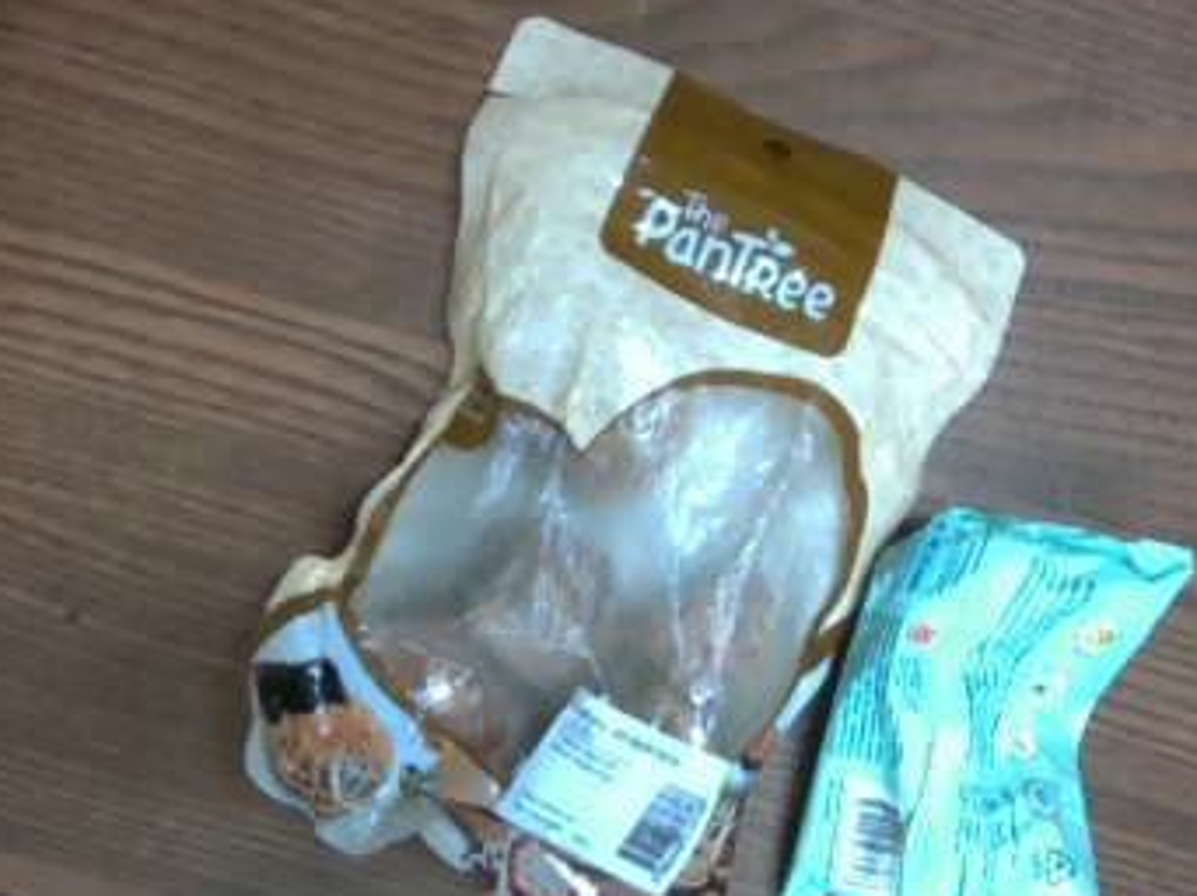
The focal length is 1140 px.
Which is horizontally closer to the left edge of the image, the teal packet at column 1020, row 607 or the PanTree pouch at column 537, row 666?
The PanTree pouch
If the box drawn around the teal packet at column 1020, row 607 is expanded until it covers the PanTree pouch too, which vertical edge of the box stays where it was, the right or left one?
Right
